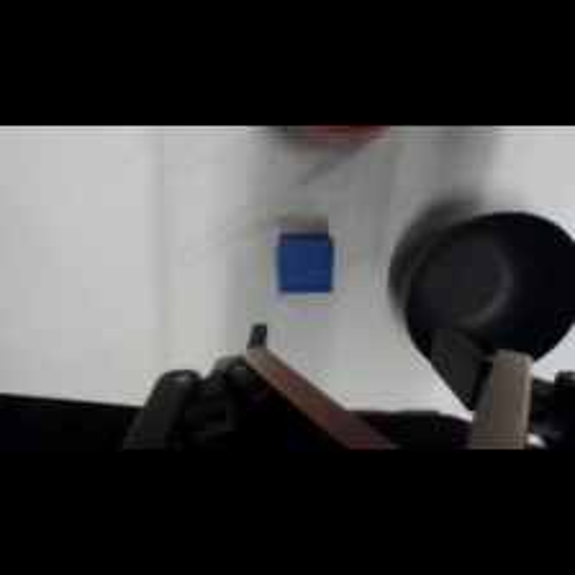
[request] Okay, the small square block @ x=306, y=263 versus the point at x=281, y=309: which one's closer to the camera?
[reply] Pretty sure it's the small square block @ x=306, y=263.
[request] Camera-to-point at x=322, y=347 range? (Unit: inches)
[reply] Depth: 15.8 in.
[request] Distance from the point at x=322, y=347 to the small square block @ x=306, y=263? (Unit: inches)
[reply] That's roughly 5.2 in.
